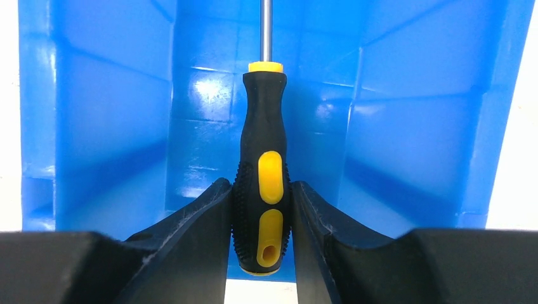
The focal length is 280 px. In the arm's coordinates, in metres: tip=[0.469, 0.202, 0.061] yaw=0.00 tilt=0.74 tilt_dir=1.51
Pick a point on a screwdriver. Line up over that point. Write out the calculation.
Screwdriver: pixel (260, 190)
Spot straight below the gripper: (261, 185)
Error right in the picture ~ -0.002 m
Error up in the picture ~ 0.006 m
Picture right, in the arm's axes = (cos(yaw), sin(yaw)) = (cos(0.00), sin(0.00)) = (1.000, 0.000)
Picture up, in the arm's axes = (-sin(yaw), cos(yaw)) = (0.000, 1.000)
Move = error right * picture right + error up * picture up = -0.002 * (1.000, 0.000) + 0.006 * (0.000, 1.000) = (-0.002, 0.006) m
Goal = tip + move = (0.469, 0.202) + (-0.002, 0.006) = (0.467, 0.208) m
Distance to move = sqrt((-0.002)**2 + 0.006**2) = 0.006 m
Lined up before the move (within 0.02 m)? 0.006 < 0.02, so yes
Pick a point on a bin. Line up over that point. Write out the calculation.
Bin: pixel (400, 66)
Spot straight below the gripper: (261, 185)
Error right in the picture ~ 0.071 m
Error up in the picture ~ 0.063 m
Picture right, in the arm's axes = (cos(yaw), sin(yaw)) = (cos(0.00), sin(0.00)) = (1.000, 0.000)
Picture up, in the arm's axes = (-sin(yaw), cos(yaw)) = (0.000, 1.000)
Move = error right * picture right + error up * picture up = 0.071 * (1.000, 0.000) + 0.063 * (0.000, 1.000) = (0.071, 0.063) m
Goal = tip + move = (0.469, 0.202) + (0.071, 0.063) = (0.540, 0.265) m
Distance to move = sqrt(0.071**2 + 0.063**2) = 0.095 m
Lined up before the move (within 0.02 m)? 0.095 >= 0.02, so no
